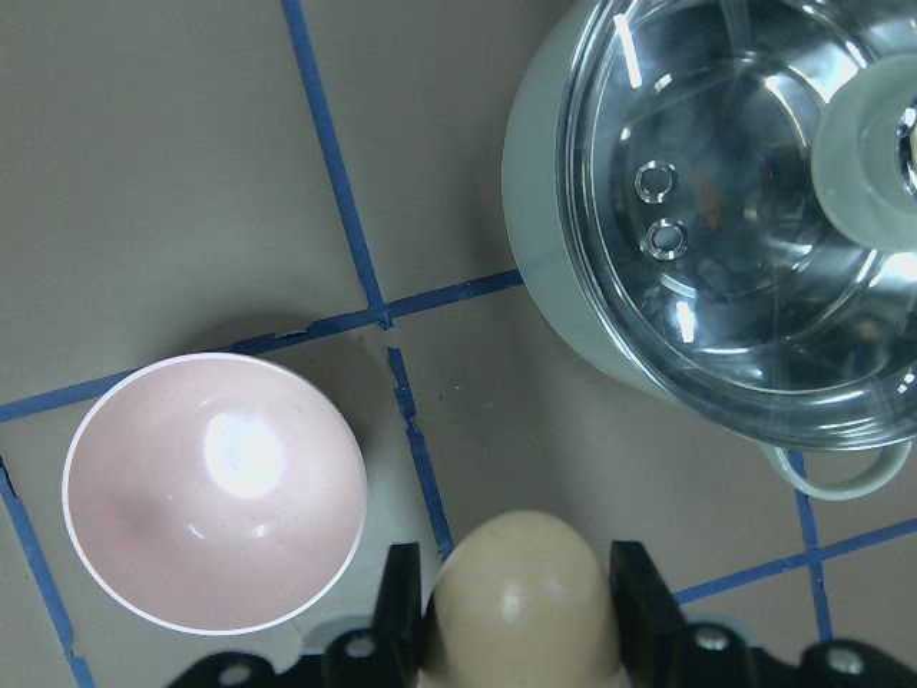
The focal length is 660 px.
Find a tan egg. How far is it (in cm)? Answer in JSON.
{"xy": [520, 615], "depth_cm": 13.6}
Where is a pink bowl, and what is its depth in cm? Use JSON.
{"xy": [215, 486], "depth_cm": 39.0}
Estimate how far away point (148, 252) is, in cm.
37.7
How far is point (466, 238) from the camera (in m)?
0.39
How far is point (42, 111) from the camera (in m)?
0.36
